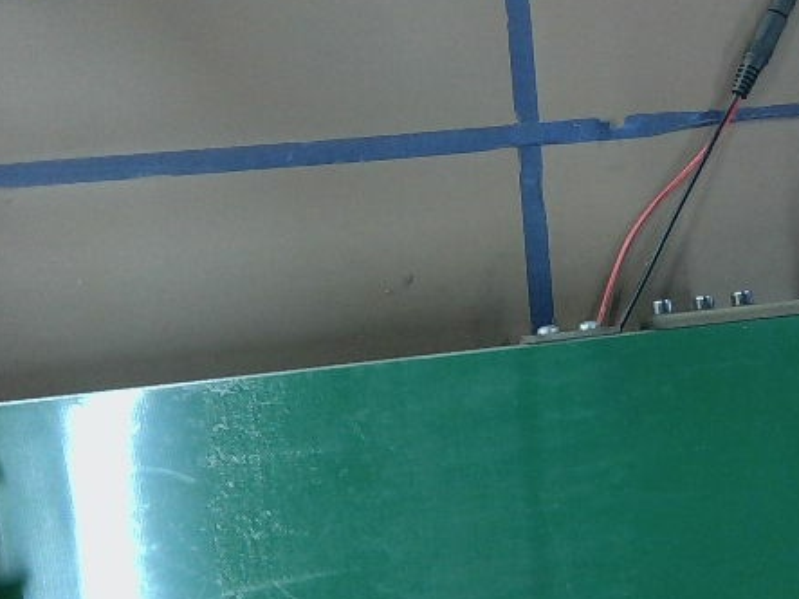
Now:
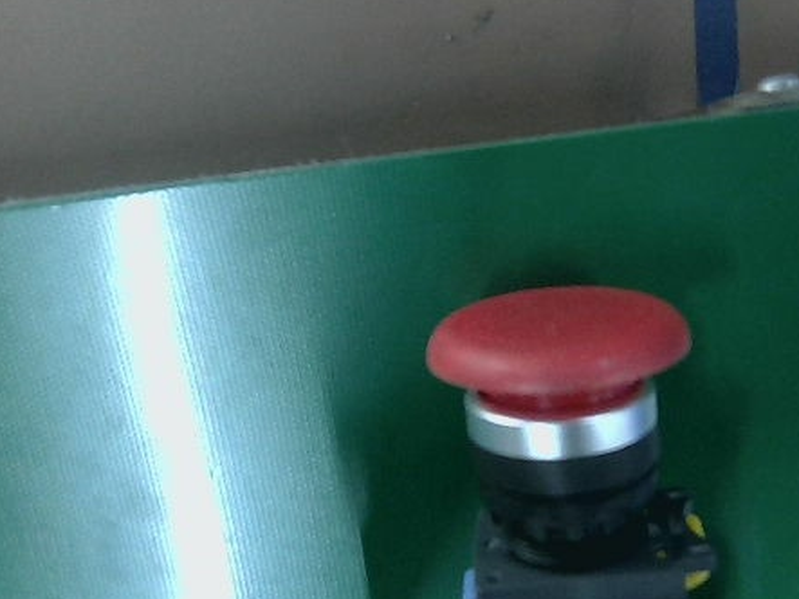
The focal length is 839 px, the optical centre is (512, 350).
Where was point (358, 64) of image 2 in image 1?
[334, 304]
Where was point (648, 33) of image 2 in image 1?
[502, 290]
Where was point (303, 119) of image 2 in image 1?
[300, 335]
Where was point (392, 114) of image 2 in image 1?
[353, 333]
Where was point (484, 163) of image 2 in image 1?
[399, 369]
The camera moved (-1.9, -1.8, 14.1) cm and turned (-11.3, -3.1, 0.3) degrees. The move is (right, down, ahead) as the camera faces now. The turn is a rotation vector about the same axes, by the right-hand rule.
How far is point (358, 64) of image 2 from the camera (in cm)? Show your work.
Match in image 1: (334, 304)
Lens distortion: small
With the camera's turn undone = (334, 304) rotated by (11.3, 3.1, -0.3) degrees = (376, 136)
Disparity in y = 136 − 64 = 72 px
Pixels from centre = 136 − 350 = -214 px
Depth = (focal length × move down − pixels from centre × move ahead) ÷ disparity = (839 × (-1.8) − (-214) × 14.1) ÷ 72 = (-1510.2 − (-3017.4)) ÷ 72 = 1507.2 ÷ 72 = 20.9 cm
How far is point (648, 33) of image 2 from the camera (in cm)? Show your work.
Match in image 1: (502, 290)
Lens distortion: small
With the camera's turn undone = (502, 290) rotated by (11.3, 3.1, -0.3) degrees = (547, 119)
Disparity in x = 547 − 648 = -101 px
Pixels from centre = 547 − 512 = 35 px
Depth = (focal length × move right − pixels from centre × move ahead) ÷ disparity = (839 × (-1.9) − 35 × 14.1) ÷ (-101) = (-1594.1 − 493.5) ÷ (-101) = -2087.6 ÷ (-101) = 20.7 cm
